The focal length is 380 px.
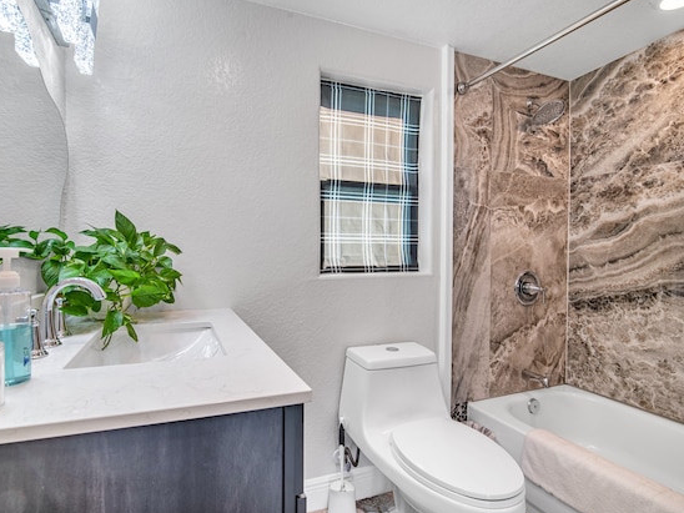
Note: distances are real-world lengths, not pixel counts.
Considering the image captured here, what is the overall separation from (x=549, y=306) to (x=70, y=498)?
2.49m

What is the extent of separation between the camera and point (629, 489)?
1.33m

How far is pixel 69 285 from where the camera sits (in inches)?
35.9

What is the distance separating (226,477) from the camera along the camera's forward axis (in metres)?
0.67

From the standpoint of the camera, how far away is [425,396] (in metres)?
1.75

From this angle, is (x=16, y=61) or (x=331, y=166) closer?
(x=16, y=61)

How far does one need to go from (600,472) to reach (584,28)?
1.95 meters

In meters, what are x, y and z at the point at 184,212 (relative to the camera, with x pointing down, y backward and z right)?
(-0.18, -1.53, -0.65)

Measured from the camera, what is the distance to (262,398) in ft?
2.22

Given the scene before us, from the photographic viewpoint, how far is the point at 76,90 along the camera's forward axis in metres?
1.34

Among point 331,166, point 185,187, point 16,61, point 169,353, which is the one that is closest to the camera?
point 16,61

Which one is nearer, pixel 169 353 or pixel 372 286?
pixel 169 353

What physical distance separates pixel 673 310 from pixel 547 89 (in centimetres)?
141

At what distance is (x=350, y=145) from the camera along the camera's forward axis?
1.94m

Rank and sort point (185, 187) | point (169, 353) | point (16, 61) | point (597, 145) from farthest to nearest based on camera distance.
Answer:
point (597, 145) > point (185, 187) > point (169, 353) > point (16, 61)

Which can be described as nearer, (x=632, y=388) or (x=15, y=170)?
(x=15, y=170)

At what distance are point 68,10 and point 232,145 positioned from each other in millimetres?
673

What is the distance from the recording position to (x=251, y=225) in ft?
5.40

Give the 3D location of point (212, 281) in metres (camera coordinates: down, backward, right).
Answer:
(0.11, -1.57, -0.55)

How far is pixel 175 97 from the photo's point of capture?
1.50 meters

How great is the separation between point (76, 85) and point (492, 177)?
2023 millimetres

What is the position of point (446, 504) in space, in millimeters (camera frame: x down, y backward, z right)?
(776, -1204, 323)

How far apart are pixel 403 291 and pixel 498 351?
2.37ft
